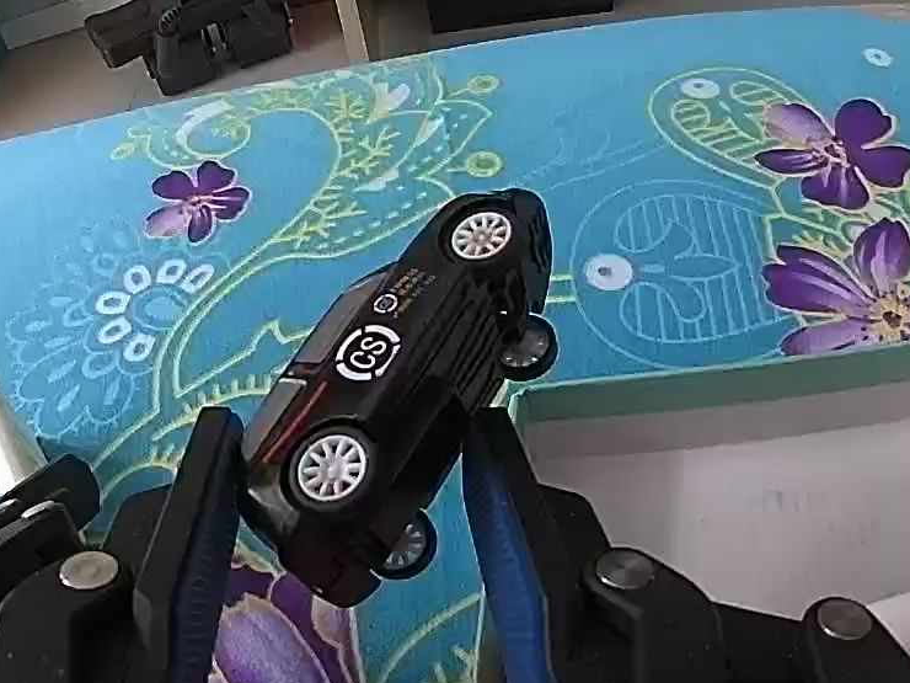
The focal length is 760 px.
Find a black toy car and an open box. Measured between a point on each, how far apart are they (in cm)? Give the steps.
Black toy car: pixel (412, 388), depth ≈ 10.6 cm
Open box: pixel (781, 449), depth ≈ 16.7 cm
Difference across the image ≈ 10.9 cm
Depth difference = 16.7 − 10.6 = 6.1 cm
Total distance = √(difference across the image² + depth difference²) = √(10.9² + 6.1²) = 12.5 cm
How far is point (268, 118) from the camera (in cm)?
32.2
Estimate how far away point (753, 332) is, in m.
0.197
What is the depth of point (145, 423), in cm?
22.5
